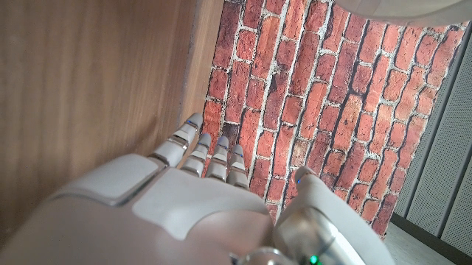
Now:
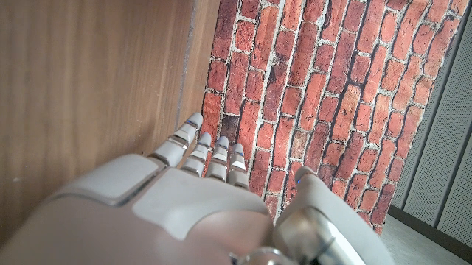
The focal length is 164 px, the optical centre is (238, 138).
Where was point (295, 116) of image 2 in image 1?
[295, 125]
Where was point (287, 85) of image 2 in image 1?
[288, 93]
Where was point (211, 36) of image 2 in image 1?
[212, 46]
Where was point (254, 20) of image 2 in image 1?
[255, 30]
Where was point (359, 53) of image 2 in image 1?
[361, 63]
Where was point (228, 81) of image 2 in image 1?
[229, 89]
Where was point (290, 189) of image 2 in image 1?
[289, 198]
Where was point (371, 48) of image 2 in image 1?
[373, 58]
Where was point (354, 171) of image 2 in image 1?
[355, 180]
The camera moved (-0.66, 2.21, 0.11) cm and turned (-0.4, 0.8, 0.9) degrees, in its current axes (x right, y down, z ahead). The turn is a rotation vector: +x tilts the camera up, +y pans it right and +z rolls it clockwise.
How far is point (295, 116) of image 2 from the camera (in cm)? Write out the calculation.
Same point in image 1: (295, 125)
Lens distortion: small
Corrected for the turn = (295, 125) rotated by (0.4, -0.8, -0.9) degrees = (292, 123)
Disparity in y = 123 − 116 = 7 px, too small to triangulate
Depth by eye ≈ 59.0 cm
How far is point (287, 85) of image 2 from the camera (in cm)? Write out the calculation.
Same point in image 1: (288, 93)
Lens distortion: small
Corrected for the turn = (288, 93) rotated by (0.4, -0.8, -0.9) degrees = (285, 91)
Disparity in y = 91 − 85 = 6 px, too small to triangulate
Depth by eye ≈ 56.8 cm
